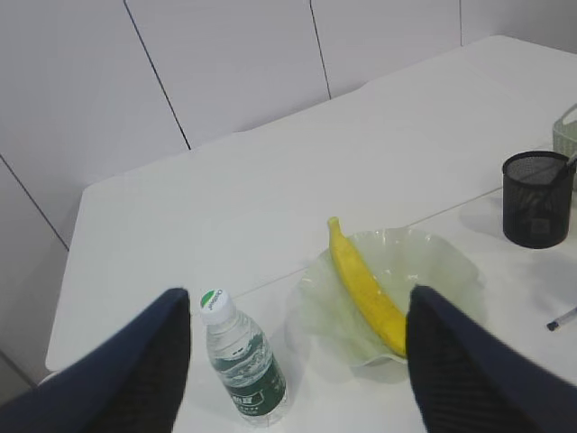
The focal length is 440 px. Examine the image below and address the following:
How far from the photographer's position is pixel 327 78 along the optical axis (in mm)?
1150

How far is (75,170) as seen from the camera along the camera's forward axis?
1.09 m

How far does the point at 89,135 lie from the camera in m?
1.05

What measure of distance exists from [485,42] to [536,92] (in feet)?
1.12

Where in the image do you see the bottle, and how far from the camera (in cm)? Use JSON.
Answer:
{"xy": [241, 365], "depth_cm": 42.7}

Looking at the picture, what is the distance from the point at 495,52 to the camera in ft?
3.71

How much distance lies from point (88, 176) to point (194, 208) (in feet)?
1.24

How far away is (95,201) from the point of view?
1.03m

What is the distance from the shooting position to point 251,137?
1097 millimetres

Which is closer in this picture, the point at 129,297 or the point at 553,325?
the point at 553,325

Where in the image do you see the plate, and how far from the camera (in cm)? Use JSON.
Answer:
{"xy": [443, 261], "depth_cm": 55.7}

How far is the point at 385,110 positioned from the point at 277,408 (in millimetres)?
744

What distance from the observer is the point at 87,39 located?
94.3 centimetres

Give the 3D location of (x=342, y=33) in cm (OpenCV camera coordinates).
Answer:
(13.0, -41.6, 109.9)

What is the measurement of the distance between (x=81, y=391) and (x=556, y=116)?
944 millimetres

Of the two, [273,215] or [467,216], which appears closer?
[467,216]

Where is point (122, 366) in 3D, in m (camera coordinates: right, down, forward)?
(-0.030, 0.030, 0.081)

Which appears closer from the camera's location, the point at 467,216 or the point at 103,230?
the point at 467,216

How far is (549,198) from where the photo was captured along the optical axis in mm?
545
